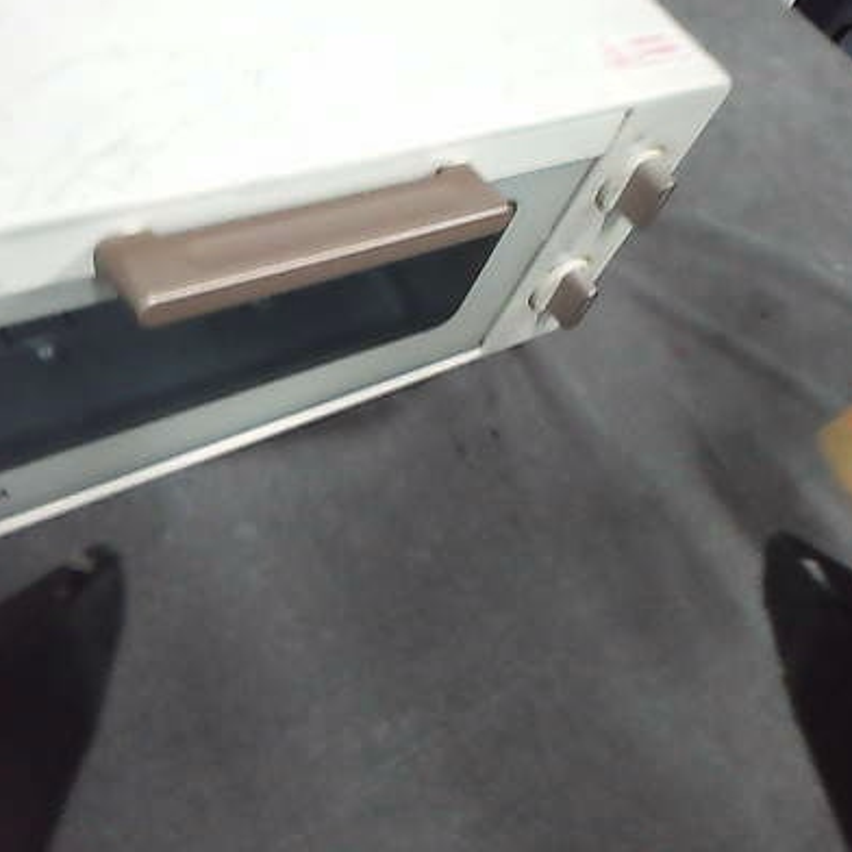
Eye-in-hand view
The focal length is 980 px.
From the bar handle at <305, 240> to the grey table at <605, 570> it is 27.7 centimeters.
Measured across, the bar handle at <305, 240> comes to 2.6 centimeters.
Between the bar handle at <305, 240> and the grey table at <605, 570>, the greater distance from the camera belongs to the grey table.
